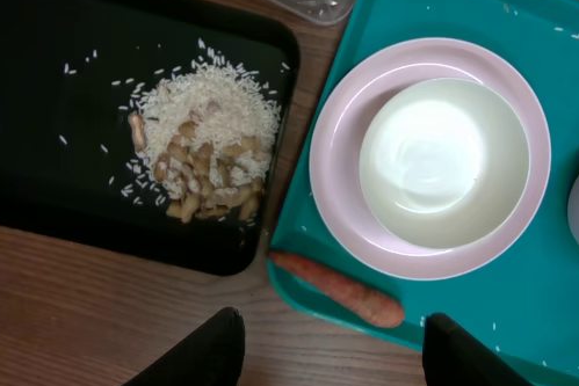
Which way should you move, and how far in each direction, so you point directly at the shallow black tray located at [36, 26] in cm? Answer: 22.6cm left / 6.3cm up
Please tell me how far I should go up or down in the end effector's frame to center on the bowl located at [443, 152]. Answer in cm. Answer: 2.9cm down
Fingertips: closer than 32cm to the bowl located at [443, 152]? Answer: Yes
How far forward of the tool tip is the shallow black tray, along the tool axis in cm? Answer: Around 23.8cm
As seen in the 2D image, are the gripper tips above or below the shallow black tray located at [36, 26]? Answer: Below
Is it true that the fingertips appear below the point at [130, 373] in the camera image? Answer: No
